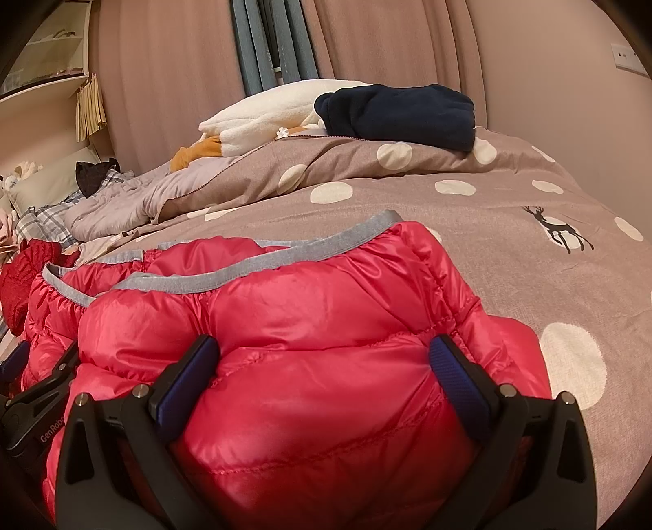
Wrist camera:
The distance between the lens and the folded navy garment seen at [399, 114] is 397 millimeters.
A straight line from the folded navy garment seen at [399, 114] to the point at [116, 301] would be 496 millimeters long.
The distance from the camera to the point at [169, 440] comes out to 53 millimeters.
From where the picture was taken, the point at [116, 301] is about 96 millimeters away.
